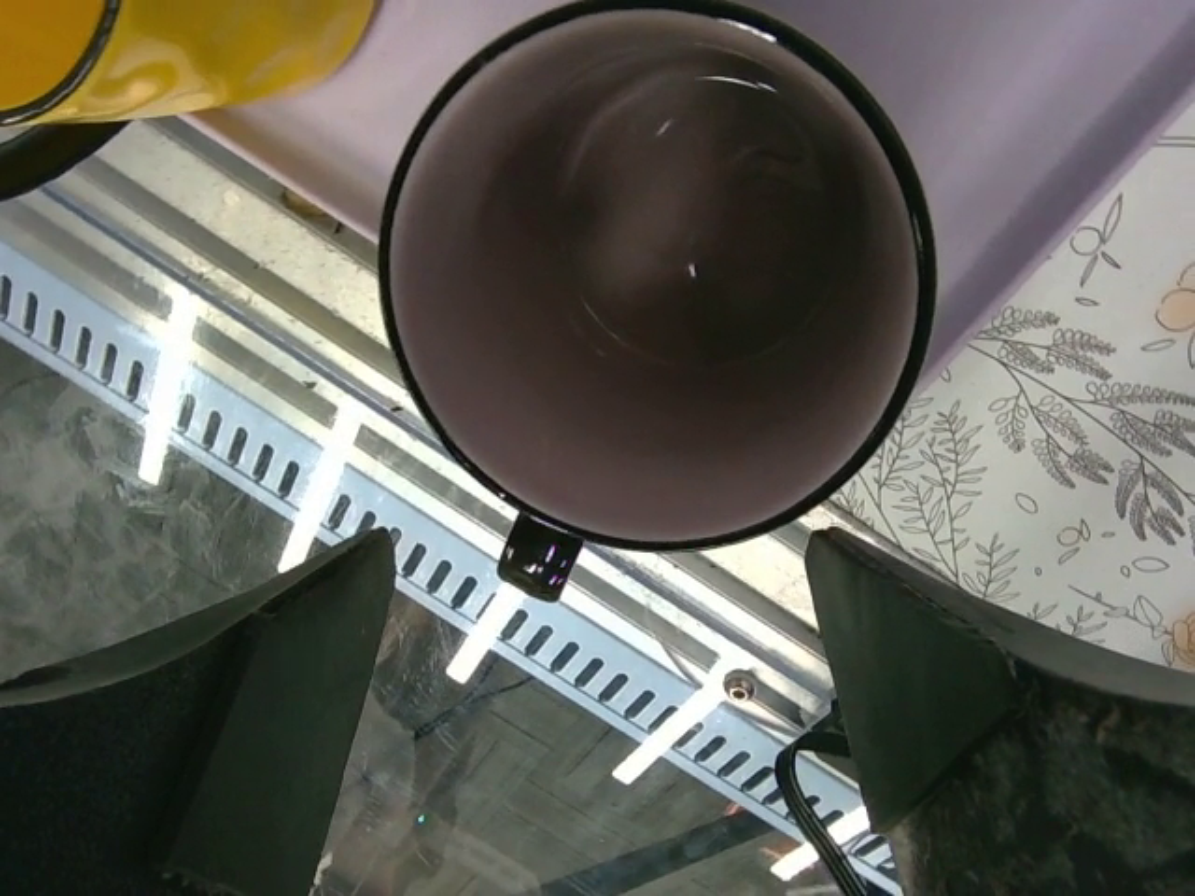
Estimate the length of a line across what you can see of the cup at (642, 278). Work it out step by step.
Real span ≈ 8.7 cm
Edges: (409, 387), (907, 155)
Span in the image = √((907 - 409)² + (387 - 155)²) = 549 px
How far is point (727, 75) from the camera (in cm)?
16.2
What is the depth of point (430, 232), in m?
0.127
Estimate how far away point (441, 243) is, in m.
0.132
